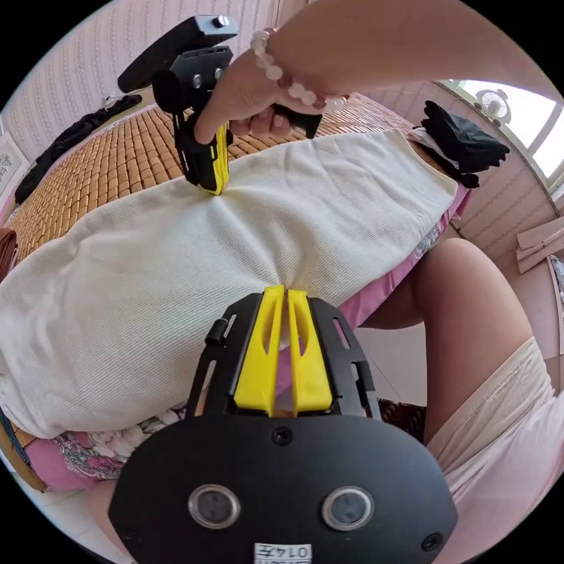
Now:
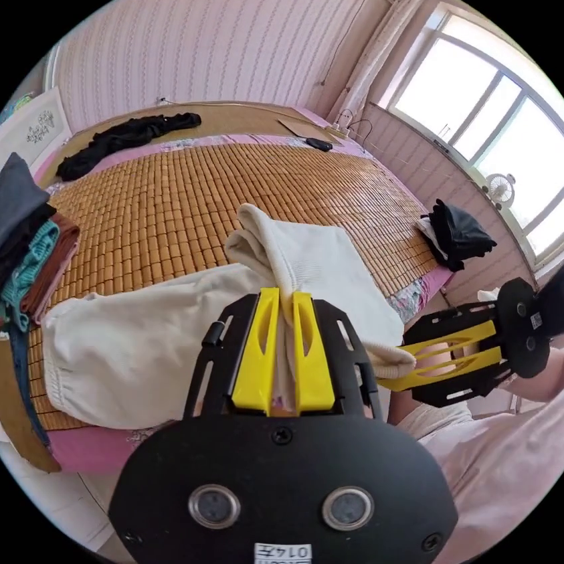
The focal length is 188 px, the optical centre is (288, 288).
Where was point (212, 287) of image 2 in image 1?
[92, 228]
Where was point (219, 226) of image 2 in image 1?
[134, 169]
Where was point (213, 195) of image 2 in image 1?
[135, 145]
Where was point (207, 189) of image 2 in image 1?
[130, 143]
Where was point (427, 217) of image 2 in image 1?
[421, 127]
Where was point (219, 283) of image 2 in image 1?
[101, 220]
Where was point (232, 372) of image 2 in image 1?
on the gripper
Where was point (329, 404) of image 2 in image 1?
on the gripper
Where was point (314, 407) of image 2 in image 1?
on the gripper
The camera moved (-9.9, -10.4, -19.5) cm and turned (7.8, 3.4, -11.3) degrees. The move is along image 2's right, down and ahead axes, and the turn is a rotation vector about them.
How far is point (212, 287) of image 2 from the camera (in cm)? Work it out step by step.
Match in image 1: (92, 228)
Lens distortion: too large to triangulate
Estimated depth ≈ 34.7 cm
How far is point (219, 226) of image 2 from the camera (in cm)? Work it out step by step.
Match in image 1: (134, 169)
Lens distortion: too large to triangulate
Estimated depth ≈ 47.6 cm
